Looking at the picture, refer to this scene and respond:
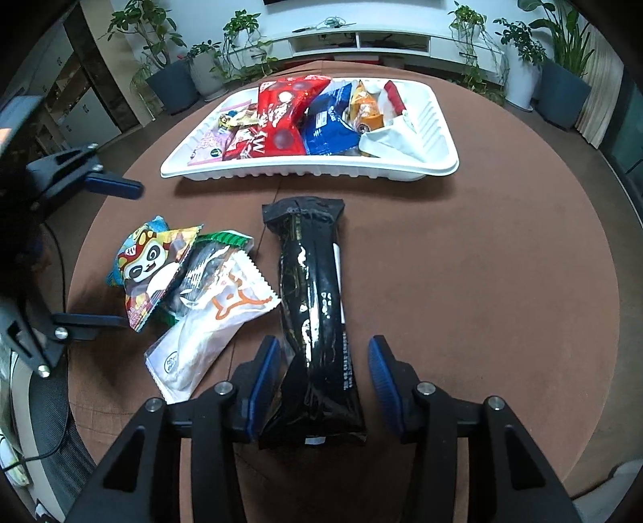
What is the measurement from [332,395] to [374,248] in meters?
0.10

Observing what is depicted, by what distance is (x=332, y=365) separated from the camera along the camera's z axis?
0.10 meters

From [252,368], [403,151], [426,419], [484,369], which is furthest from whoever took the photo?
[403,151]

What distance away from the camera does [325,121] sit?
18.5 centimetres

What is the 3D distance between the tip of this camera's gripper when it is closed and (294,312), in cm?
3.0

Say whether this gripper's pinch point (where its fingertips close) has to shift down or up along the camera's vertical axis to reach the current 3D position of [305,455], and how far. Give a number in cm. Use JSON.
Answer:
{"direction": "down", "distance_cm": 5.6}

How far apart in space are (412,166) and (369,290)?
9.0cm

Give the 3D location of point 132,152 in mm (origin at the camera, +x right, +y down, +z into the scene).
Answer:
(-1717, -1147, 1503)

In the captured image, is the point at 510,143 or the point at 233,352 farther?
the point at 510,143

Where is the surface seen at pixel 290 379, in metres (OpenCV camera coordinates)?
(-0.014, 0.044, 0.103)

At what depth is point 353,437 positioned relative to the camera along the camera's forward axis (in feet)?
0.32

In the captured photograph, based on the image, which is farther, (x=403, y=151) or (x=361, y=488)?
(x=403, y=151)

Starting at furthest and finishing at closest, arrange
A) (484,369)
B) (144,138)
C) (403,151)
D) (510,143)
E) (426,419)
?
(144,138) > (510,143) > (403,151) > (484,369) > (426,419)

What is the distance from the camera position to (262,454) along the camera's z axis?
10.8 cm

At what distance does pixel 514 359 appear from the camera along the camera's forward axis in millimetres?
110

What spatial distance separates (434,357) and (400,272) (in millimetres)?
55

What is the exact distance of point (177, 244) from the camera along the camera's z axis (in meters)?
0.14

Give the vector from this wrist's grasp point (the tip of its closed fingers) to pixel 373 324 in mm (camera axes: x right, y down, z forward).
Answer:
(27, -12, 4)

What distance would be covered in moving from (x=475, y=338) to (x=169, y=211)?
27.6 centimetres

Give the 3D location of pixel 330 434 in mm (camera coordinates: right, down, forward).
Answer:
(3, 69, 95)

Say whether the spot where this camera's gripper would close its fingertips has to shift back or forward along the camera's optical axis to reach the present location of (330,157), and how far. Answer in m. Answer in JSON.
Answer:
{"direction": "forward", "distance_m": 0.030}

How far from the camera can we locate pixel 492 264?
0.14 meters

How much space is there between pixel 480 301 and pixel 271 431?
0.14m

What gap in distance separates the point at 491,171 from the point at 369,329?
189mm

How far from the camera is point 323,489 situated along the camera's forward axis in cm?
9.6

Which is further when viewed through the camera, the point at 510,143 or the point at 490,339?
the point at 510,143

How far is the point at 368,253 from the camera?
15.4 cm
